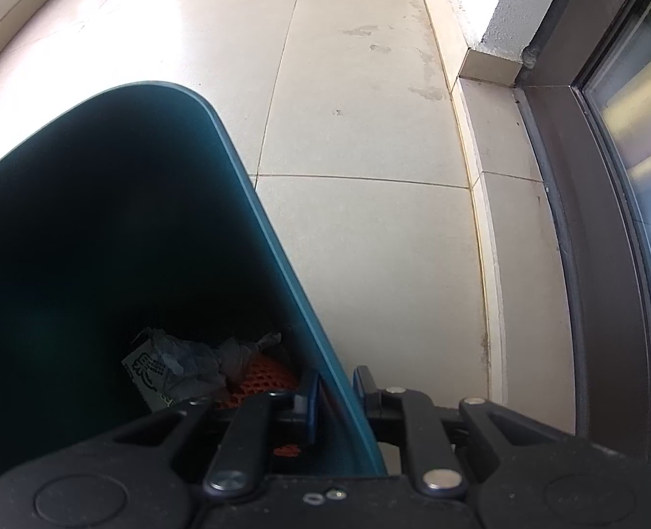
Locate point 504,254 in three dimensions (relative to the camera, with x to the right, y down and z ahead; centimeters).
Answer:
(20.3, -1.4, 37.6)

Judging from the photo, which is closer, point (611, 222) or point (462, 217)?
point (611, 222)

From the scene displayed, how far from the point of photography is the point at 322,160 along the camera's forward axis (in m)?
0.462

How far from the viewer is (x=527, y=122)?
44.4cm

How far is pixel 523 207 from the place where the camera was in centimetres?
39.9

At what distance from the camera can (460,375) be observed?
14.36 inches

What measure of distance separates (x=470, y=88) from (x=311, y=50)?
27.6 cm

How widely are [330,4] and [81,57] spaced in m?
0.571

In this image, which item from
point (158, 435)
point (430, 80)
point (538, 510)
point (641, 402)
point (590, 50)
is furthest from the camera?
point (430, 80)

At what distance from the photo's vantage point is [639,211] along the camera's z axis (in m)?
0.273

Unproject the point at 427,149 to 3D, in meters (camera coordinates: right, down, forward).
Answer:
(0.141, -0.163, 0.476)

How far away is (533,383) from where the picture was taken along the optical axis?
0.325 meters

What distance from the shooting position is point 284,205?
437 mm

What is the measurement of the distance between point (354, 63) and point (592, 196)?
0.423m

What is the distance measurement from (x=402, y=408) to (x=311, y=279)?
320 mm

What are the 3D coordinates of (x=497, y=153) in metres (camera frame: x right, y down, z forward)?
(0.227, -0.151, 0.427)

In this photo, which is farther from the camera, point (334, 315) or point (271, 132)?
point (271, 132)

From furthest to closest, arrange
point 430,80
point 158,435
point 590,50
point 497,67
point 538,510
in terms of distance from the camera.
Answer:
point 430,80 > point 497,67 > point 590,50 > point 158,435 > point 538,510

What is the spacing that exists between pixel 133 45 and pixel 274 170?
0.503m

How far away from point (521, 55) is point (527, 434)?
0.562m

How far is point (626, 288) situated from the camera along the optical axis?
26.8cm

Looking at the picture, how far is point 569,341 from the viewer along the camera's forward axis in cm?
34.1

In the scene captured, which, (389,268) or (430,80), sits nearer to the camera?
(389,268)
